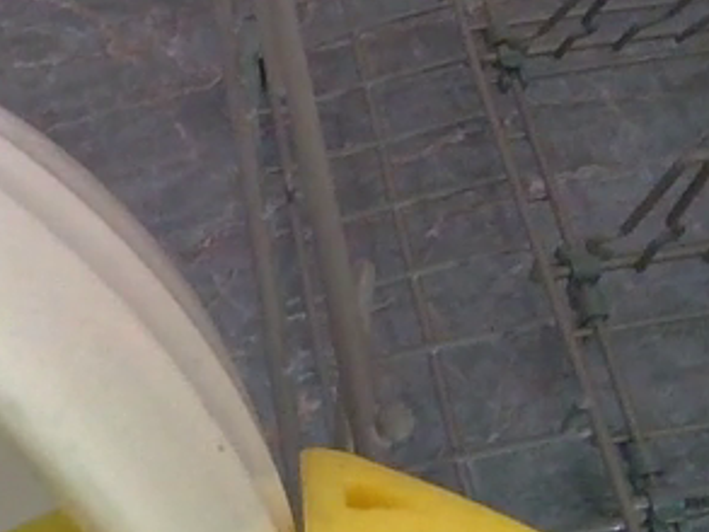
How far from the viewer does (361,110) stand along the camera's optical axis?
1.456 ft

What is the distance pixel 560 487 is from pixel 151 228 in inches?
7.71

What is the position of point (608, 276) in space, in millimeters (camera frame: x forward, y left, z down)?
(408, -105, 3)

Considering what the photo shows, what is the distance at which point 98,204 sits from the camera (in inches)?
2.82

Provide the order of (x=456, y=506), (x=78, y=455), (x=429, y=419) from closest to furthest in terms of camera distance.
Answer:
(x=78, y=455) → (x=456, y=506) → (x=429, y=419)

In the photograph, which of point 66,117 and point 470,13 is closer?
point 66,117

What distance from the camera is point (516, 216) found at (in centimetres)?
42.0

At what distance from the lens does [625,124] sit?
17.43 inches

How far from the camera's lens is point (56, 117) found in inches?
17.20

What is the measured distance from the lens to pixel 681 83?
0.454 meters

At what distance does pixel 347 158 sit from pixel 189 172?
72mm

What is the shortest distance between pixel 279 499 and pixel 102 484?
0.023 m

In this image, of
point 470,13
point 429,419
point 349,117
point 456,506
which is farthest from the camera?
point 470,13

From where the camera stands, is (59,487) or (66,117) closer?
(59,487)

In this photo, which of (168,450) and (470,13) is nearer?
(168,450)

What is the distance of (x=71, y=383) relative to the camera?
0.177 ft

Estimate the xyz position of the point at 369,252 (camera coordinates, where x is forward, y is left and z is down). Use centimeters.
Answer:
(41.0, -0.6, -0.6)

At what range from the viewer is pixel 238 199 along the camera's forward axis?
419 mm

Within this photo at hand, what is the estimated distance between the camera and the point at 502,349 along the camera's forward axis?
392mm

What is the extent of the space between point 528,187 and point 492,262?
4.1 centimetres

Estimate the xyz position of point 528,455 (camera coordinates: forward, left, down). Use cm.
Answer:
(37.4, -6.5, 7.0)

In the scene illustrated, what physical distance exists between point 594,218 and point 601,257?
19 millimetres

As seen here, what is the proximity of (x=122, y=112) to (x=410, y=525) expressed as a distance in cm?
39.1
